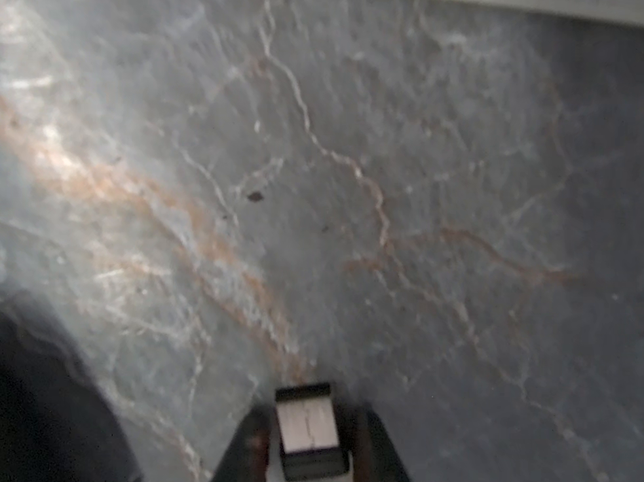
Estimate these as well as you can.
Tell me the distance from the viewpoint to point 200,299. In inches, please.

3.3 inches

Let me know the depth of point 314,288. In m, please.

0.085 metres

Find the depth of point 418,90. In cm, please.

7.0 centimetres

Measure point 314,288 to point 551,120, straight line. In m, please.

0.049 metres

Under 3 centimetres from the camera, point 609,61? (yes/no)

no

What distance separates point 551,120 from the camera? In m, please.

0.073 metres

